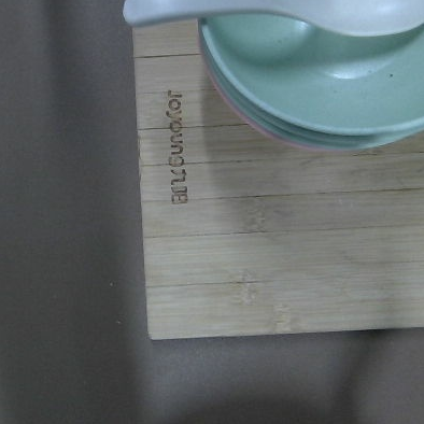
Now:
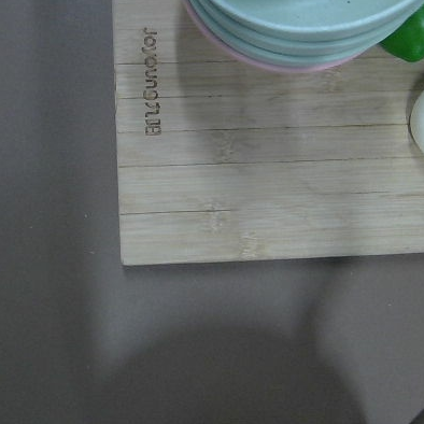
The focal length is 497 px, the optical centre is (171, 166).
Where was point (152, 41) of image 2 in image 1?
[177, 104]
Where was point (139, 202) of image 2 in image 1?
[166, 274]
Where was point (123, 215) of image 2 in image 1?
[149, 288]
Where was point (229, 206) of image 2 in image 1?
[261, 277]
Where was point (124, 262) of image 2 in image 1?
[151, 335]
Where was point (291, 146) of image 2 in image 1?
[326, 213]
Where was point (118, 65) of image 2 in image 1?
[142, 130]
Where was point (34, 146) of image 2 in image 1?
[57, 214]
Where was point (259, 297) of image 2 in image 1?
[294, 371]
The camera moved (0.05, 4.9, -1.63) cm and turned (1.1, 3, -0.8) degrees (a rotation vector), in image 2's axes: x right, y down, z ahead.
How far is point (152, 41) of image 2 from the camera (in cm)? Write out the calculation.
Match in image 1: (177, 104)
Lens distortion: small
With the camera's turn undone = (177, 104) rotated by (-1.1, -3, 0.8) degrees = (152, 114)
Parallax in y = 114 - 41 = 73 px
Pixels from centre = 114 - 166 = -52 px
Depth = (focal length * move down - pixels from centre * move ahead) / parallax = (497 * 4.9 - (-52) * (-1.63)) / 73 = (2435.3 - 84.76) / 73 = 2350.54 / 73 = 32.2 cm
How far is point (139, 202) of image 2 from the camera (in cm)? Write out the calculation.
Match in image 1: (166, 274)
Lens distortion: small
With the camera's turn undone = (166, 274) rotated by (-1.1, -3, 0.8) degrees = (138, 284)
Parallax in y = 284 - 202 = 82 px
Pixels from centre = 284 - 166 = 118 px
Depth = (focal length * move down - pixels from centre * move ahead) / parallax = (497 * 4.9 - 118 * (-1.63)) / 82 = (2435.3 - (-192.34)) / 82 = 2627.64 / 82 = 32.0 cm
